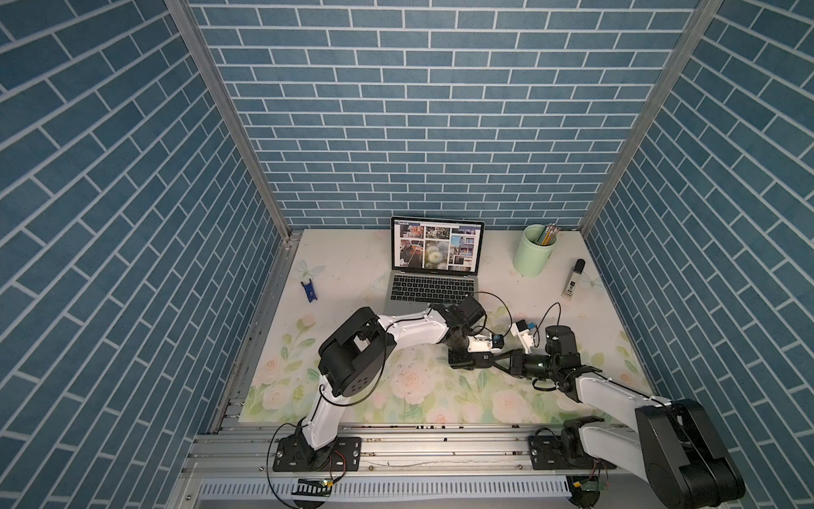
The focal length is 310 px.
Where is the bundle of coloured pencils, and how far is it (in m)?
(547, 236), 1.005 m
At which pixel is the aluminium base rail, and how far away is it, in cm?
(407, 449), 76.8 cm
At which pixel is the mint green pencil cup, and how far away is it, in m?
(531, 259), 1.055 m
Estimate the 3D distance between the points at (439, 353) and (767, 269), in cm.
74.2
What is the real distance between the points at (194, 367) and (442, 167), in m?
0.90
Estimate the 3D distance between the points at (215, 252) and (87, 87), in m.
0.42
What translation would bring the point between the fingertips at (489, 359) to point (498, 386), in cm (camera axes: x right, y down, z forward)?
2.8, 7.6, 1.0
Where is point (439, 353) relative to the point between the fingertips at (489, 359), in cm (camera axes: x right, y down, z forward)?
-13.4, 0.4, 7.1
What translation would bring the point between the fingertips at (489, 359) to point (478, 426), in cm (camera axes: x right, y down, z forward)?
-3.7, 16.5, -3.1
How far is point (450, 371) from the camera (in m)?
0.89
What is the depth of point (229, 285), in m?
0.92
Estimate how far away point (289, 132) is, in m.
0.95
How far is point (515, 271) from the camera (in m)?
1.12
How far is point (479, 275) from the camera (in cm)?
109.6
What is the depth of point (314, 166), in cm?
103.8
